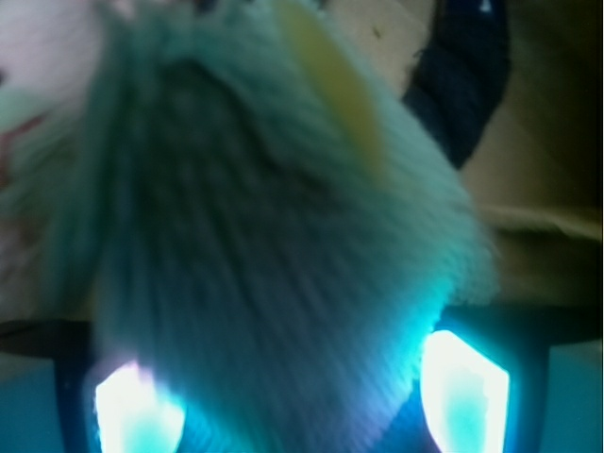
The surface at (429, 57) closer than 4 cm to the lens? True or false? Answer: False.
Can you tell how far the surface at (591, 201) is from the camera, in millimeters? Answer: About 63 mm.
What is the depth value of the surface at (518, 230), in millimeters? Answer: About 65 mm.
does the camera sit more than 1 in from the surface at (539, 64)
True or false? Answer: True.
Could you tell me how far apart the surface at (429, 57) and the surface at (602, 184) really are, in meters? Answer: About 0.05 m.
